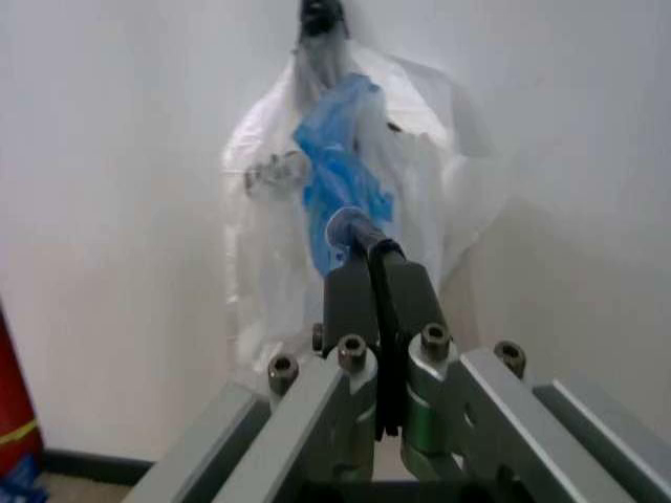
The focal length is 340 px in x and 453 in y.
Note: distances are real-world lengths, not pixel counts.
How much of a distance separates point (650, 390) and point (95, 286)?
872mm

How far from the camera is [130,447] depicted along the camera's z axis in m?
0.700

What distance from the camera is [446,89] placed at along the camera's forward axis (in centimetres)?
39.1

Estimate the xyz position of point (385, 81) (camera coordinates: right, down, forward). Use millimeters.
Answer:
(61, -150, 394)

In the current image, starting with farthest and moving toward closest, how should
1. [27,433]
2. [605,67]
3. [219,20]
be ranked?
[27,433] > [219,20] > [605,67]

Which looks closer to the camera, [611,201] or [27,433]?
[611,201]

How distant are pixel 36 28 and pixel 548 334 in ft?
2.802

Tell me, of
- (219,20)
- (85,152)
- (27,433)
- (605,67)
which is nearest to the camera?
(605,67)

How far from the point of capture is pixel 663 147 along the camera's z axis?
364mm

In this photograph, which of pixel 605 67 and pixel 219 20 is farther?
pixel 219 20

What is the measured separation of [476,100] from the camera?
0.403 metres

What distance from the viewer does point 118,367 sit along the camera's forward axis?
66.2cm

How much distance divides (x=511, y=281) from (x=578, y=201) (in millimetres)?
101

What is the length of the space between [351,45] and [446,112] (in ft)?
0.420

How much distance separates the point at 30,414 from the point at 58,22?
0.671 m

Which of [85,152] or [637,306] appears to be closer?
[637,306]

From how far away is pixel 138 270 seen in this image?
598 millimetres

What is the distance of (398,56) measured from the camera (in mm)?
414

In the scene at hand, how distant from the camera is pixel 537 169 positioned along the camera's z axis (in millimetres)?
400

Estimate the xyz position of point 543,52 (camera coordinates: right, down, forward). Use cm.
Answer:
(23.6, -16.8, 37.6)

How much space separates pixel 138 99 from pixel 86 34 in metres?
0.116

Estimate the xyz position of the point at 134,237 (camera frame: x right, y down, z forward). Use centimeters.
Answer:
(-34.3, -2.1, 58.5)

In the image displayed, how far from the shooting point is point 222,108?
0.493 m
